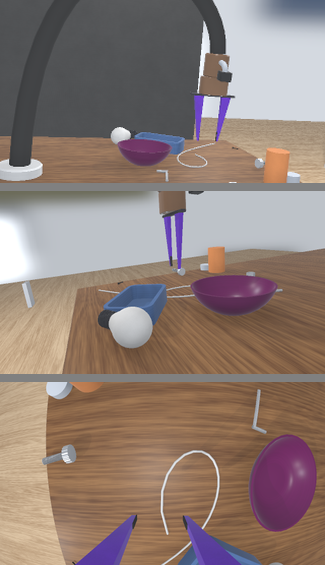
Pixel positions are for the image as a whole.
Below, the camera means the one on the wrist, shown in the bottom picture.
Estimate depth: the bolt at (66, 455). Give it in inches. Roughly 7.2 inches
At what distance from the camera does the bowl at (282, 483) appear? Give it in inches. Roughly 8.5 inches
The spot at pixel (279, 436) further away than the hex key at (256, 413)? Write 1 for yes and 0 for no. 0
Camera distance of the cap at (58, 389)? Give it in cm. Roughly 17.8 centimeters
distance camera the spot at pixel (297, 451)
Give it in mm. Roughly 189 millimeters
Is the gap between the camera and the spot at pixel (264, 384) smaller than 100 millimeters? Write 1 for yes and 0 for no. 0
